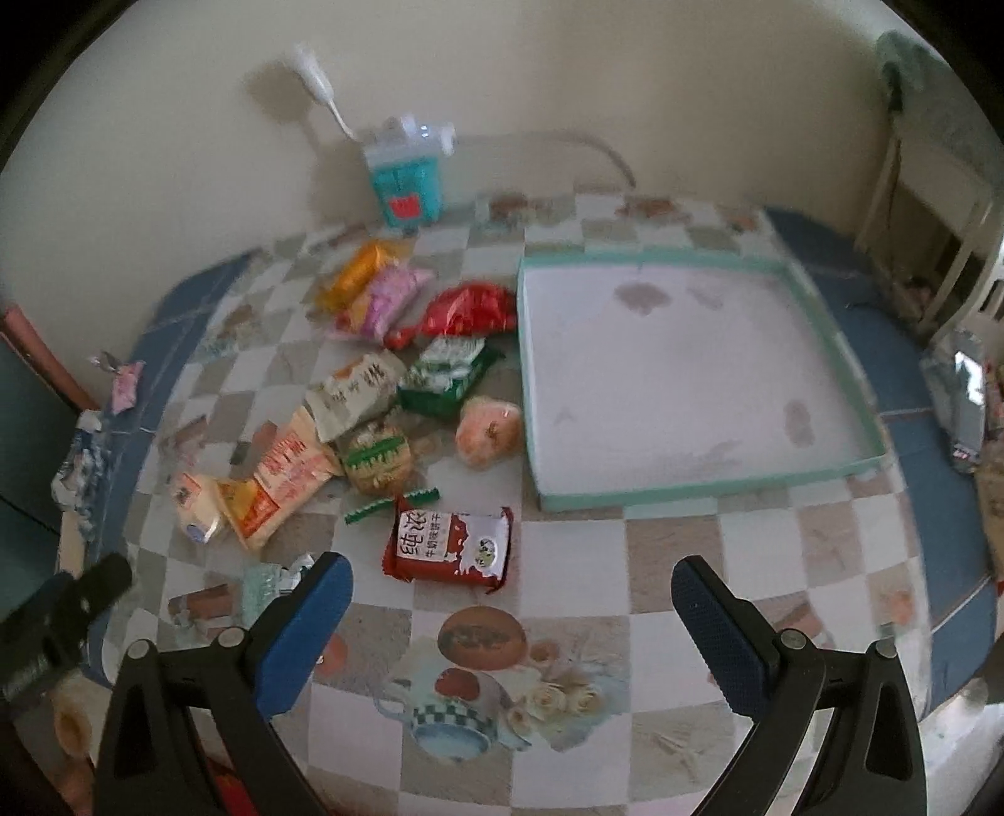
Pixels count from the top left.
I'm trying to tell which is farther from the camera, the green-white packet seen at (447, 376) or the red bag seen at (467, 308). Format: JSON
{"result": "red bag"}
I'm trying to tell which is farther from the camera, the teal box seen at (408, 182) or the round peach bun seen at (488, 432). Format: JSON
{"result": "teal box"}
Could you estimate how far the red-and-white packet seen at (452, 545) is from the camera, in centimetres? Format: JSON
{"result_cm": 21.4}
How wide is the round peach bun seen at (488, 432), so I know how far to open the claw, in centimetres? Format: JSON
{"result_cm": 4.5}
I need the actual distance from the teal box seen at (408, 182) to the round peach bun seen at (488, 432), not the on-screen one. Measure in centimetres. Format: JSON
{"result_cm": 35.7}
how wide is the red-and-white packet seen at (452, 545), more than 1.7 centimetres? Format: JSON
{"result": true}
